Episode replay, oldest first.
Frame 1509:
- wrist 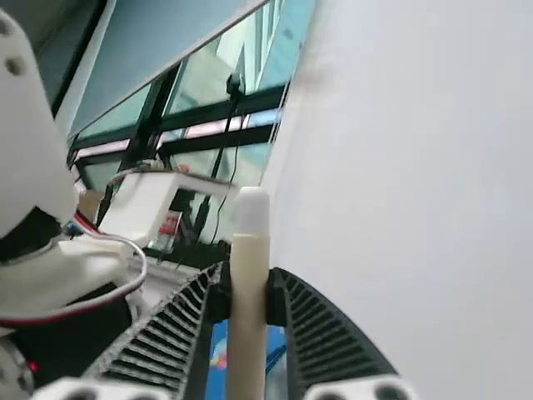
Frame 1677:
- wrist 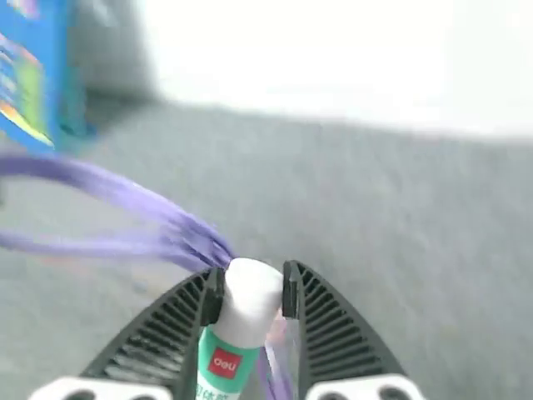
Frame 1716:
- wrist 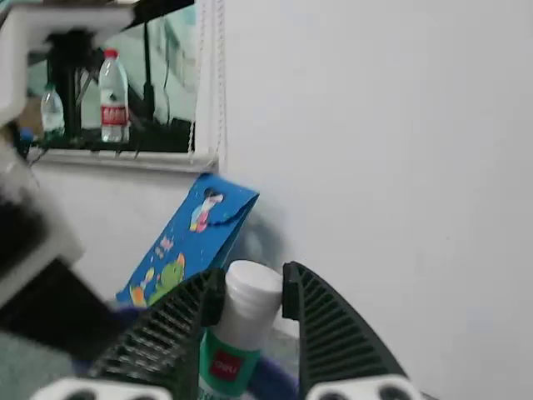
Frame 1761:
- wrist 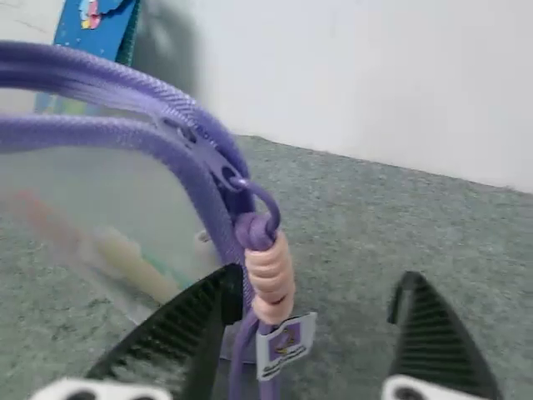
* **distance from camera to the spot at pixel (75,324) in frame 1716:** 4.8 inches
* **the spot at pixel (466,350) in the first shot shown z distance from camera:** 16.7 inches
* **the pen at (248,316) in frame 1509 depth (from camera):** 4.7 inches
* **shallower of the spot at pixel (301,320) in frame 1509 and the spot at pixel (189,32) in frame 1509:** The spot at pixel (301,320) in frame 1509
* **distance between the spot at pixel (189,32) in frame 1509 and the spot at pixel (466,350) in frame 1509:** 40.7 inches
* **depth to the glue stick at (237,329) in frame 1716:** 4.7 inches
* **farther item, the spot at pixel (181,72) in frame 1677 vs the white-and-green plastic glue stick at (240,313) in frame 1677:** The spot at pixel (181,72) in frame 1677
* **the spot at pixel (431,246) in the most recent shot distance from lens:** 13.6 inches
